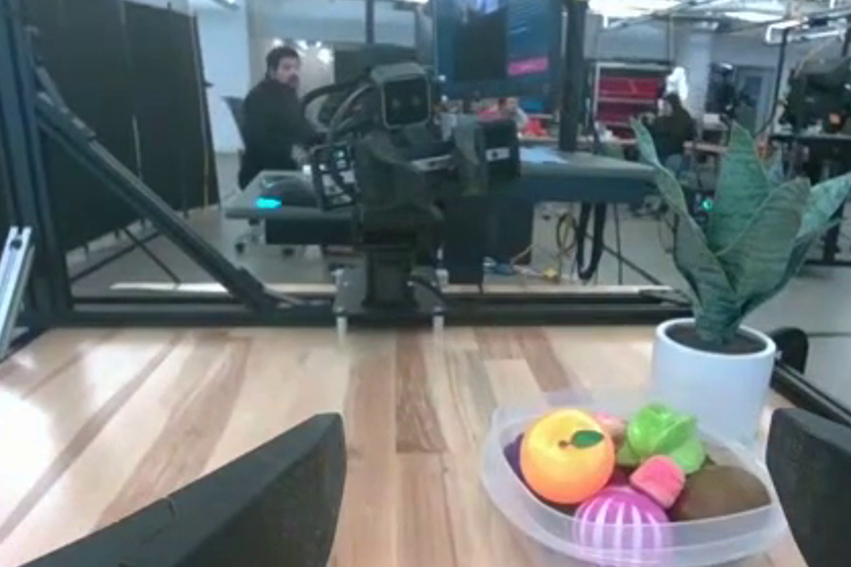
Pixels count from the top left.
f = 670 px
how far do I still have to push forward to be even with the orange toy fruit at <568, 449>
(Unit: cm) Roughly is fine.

Approx. 21 cm.

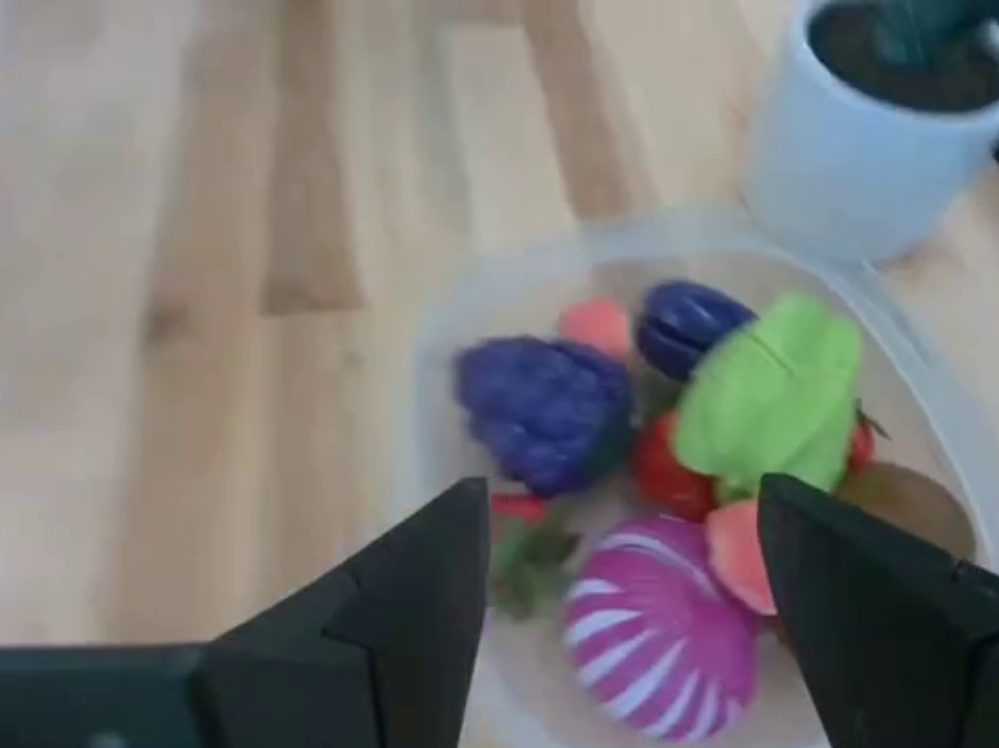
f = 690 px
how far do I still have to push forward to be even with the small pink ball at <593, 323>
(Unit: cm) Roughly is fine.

Approx. 13 cm.

